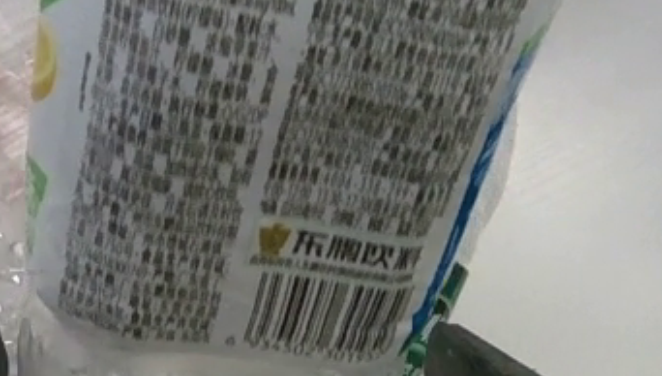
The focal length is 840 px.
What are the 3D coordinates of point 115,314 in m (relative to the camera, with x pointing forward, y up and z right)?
(0.111, -0.017, -0.029)

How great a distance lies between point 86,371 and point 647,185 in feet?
1.068

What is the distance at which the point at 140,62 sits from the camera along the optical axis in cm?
9.3

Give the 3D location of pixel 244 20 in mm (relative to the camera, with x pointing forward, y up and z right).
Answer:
(92, 18, -10)

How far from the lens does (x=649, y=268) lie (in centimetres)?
39.2

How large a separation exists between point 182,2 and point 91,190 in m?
0.027

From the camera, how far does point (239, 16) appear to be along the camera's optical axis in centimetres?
9.2

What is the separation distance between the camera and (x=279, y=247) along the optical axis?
0.355 ft

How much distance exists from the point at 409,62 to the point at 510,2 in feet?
0.042

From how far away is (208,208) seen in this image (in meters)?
0.104

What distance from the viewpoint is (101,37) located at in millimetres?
92

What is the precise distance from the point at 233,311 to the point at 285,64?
0.035 metres

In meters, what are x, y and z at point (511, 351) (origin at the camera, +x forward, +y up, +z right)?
(0.369, -0.071, 0.077)

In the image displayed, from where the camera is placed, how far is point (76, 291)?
0.109 m

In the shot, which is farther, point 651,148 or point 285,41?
point 651,148

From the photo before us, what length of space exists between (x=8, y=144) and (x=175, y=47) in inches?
7.73

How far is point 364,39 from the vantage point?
3.77 inches

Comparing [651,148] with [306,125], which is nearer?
[306,125]

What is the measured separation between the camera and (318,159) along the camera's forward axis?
103mm

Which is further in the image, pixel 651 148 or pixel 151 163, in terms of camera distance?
pixel 651 148
